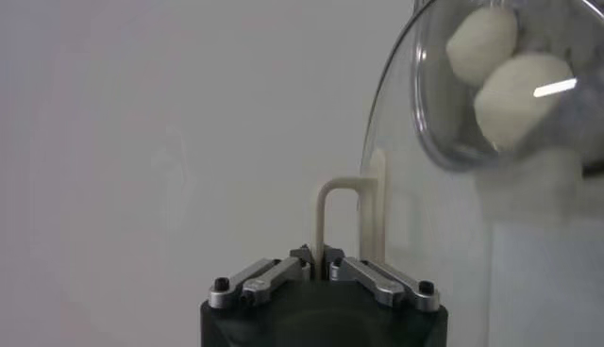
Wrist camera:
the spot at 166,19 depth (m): 0.533
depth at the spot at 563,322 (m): 0.378
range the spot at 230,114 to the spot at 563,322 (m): 0.554
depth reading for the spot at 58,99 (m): 0.531
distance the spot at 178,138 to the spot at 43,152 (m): 0.235
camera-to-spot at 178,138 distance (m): 0.541
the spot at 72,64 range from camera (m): 0.530
